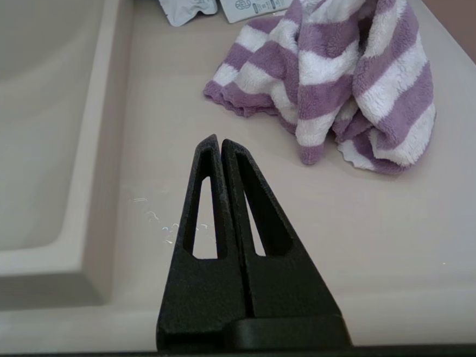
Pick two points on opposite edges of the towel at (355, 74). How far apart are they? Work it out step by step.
Real size ≈ 17.3 cm
Endpoints: (270, 17), (432, 127)
Size in the image = √((432 − 270)² + (127 − 17)²) = 196 px
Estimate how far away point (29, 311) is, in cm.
24.3
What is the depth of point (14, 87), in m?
0.43
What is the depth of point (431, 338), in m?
0.22
